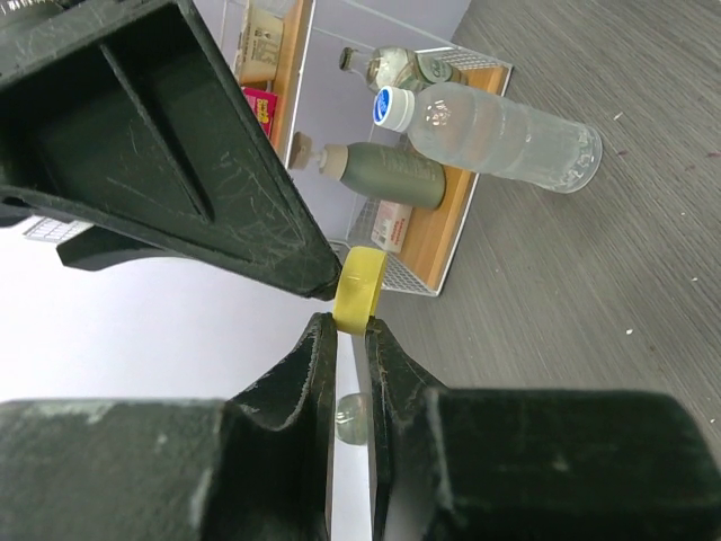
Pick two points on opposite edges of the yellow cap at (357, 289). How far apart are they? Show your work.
Actual size ≈ 2.7 cm
Endpoints: (347, 333), (368, 248)
Size in pixels = √((368 - 347)² + (333 - 248)²) = 88 px
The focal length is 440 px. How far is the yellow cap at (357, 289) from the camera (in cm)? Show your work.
Distance = focal length · actual size / size in pixels = 440 · 2.7 / 88 = 13.5 cm
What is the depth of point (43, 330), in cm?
71.9
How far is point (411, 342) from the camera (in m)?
0.661
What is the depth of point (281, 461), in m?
0.049
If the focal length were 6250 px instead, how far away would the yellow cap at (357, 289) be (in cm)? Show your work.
Distance = focal length · actual size / size in pixels = 6250 · 2.7 / 88 = 191.8 cm
